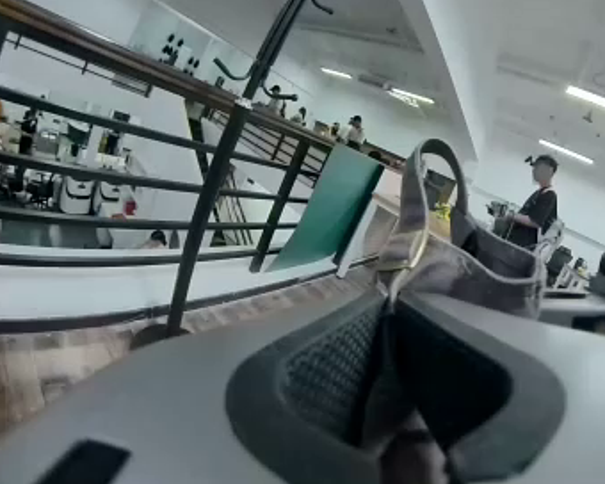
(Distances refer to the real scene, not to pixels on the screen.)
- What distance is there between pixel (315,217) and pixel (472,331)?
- Around 1.60 meters
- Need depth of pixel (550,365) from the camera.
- Around 0.05 meters
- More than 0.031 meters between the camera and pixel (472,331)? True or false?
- True
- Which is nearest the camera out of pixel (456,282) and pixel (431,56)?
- Pixel (456,282)
